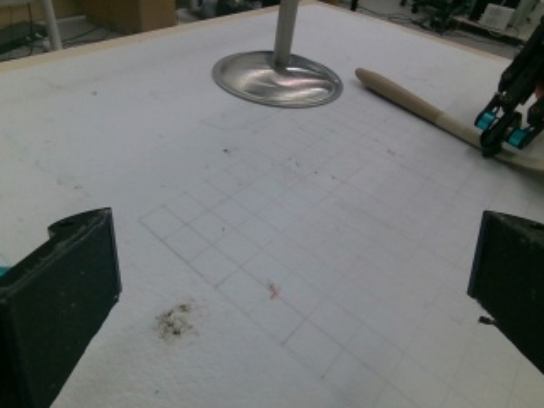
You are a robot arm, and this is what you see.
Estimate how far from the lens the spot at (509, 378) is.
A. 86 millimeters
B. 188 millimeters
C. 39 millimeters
B
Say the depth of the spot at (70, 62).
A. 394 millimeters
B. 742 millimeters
A
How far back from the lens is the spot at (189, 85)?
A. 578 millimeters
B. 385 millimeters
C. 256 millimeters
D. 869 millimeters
B
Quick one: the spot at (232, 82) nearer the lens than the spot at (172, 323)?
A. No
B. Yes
A
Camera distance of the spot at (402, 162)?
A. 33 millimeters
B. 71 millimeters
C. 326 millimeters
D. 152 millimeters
C
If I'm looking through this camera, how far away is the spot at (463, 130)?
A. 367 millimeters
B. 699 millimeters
A
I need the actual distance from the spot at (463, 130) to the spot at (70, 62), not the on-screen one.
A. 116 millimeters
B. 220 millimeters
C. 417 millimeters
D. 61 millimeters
C
